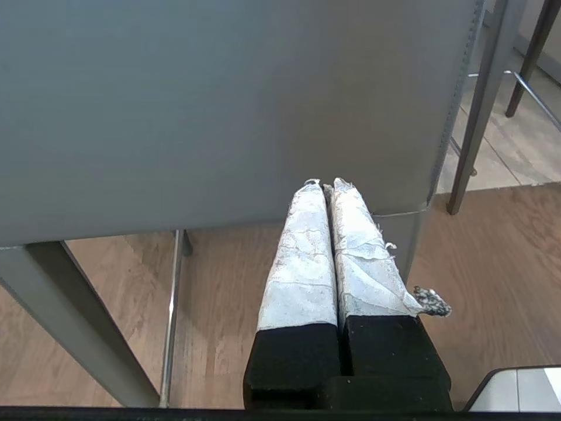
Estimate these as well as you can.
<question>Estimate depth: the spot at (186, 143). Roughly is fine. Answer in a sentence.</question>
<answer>I'd estimate 230 millimeters.</answer>
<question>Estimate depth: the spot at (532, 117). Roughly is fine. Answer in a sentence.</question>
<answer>I'd estimate 1284 millimeters.</answer>
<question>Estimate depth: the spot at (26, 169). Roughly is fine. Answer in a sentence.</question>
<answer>I'd estimate 240 millimeters.</answer>
